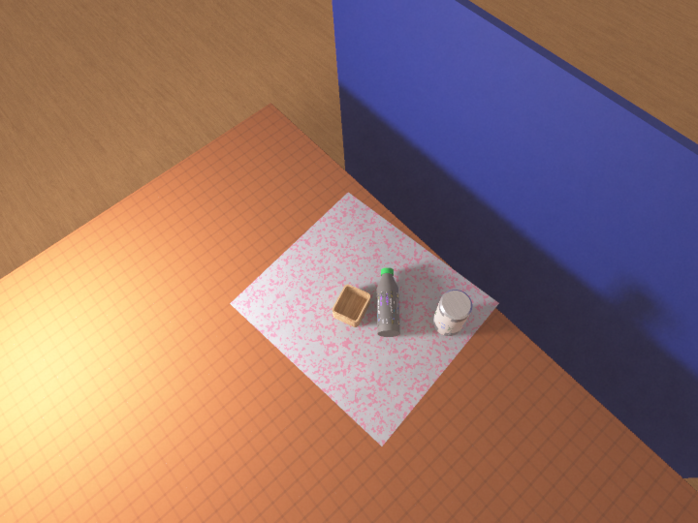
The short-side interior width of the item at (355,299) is 5.7 centimetres.
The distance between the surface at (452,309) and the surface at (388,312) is 14.7 centimetres.
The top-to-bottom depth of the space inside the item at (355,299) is 3.3 centimetres.
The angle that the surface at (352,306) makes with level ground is 0°.
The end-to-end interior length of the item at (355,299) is 6.8 centimetres.
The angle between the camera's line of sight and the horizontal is 64°.
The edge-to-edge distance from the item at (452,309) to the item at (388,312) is 7.7 centimetres.
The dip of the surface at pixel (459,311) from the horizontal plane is 1°.
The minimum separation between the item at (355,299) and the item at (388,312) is 1.5 centimetres.
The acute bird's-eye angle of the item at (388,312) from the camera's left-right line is 89°.
